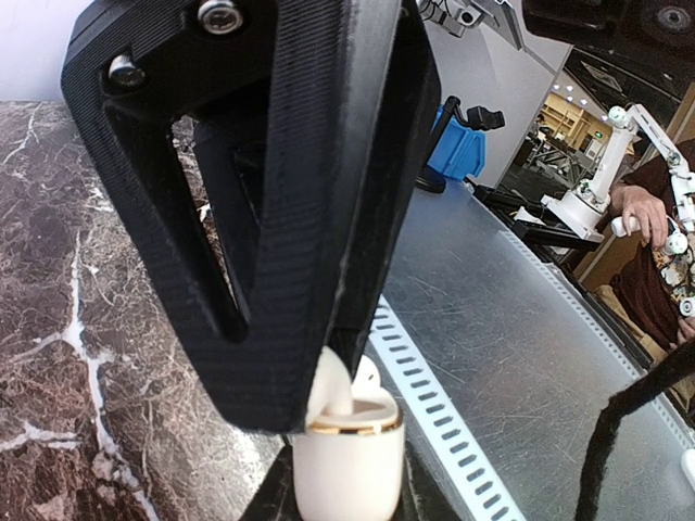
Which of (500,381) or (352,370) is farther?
(500,381)

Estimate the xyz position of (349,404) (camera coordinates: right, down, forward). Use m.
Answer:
(0.002, 0.026, 0.065)

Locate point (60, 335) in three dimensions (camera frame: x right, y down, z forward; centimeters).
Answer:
(-16.3, 4.3, 17.4)

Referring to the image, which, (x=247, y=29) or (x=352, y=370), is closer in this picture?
(x=247, y=29)

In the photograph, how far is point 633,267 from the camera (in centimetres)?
72.1

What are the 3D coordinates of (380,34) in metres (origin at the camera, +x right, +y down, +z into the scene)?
(0.006, -0.031, 0.044)

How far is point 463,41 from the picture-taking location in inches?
34.36

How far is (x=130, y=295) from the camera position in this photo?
0.722 ft

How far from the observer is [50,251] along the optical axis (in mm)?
214

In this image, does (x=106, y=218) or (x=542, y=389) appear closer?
(x=106, y=218)

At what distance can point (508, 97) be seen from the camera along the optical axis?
41.97 inches

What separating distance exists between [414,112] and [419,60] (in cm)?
1.4

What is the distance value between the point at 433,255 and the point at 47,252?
37.8cm

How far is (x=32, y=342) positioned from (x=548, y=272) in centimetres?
63.0

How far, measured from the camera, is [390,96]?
7.5 centimetres

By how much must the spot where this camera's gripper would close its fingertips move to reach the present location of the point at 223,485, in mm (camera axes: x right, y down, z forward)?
(-59, 55, 61)

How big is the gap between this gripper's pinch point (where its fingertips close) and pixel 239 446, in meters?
0.107

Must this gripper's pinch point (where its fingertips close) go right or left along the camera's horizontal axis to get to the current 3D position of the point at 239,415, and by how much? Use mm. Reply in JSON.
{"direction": "left", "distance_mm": 18}

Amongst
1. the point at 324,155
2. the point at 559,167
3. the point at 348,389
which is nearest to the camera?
the point at 324,155

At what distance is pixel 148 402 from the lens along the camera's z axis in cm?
17.1

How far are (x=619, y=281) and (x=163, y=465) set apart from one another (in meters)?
1.018

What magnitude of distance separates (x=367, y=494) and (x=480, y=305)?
342 millimetres

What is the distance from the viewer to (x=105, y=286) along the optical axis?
216mm

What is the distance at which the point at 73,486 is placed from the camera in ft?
0.389

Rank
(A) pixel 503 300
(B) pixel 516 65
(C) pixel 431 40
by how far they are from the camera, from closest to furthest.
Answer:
1. (A) pixel 503 300
2. (C) pixel 431 40
3. (B) pixel 516 65

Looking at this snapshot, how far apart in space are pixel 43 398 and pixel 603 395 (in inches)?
19.10

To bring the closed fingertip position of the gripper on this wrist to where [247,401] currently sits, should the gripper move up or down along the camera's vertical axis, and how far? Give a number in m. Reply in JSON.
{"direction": "up", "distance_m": 0.033}
